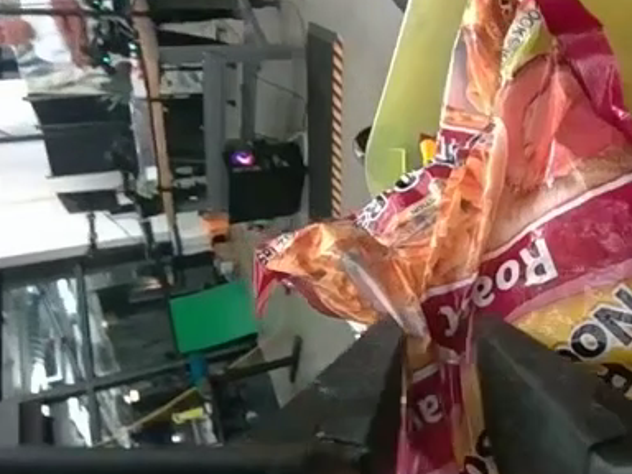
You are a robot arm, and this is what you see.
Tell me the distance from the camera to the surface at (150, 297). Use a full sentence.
From where the picture was taken, the surface at (150, 297) is about 5.44 meters away.
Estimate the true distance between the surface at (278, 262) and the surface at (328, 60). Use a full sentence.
A string stretched from the surface at (278, 262) to the surface at (328, 60) would measure 2.68 meters.
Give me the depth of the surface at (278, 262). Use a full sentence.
As far as I can tell, the surface at (278, 262) is 0.13 meters from the camera.
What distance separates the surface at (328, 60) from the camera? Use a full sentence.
The picture puts the surface at (328, 60) at a depth of 2.66 meters.
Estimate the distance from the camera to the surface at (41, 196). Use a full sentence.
The range from the camera to the surface at (41, 196) is 5.00 meters.
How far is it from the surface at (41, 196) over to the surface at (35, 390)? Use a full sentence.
distance from the surface at (41, 196) to the surface at (35, 390) is roughly 1.65 meters
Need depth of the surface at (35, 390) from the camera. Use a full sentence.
The camera is separated from the surface at (35, 390) by 4.71 meters.
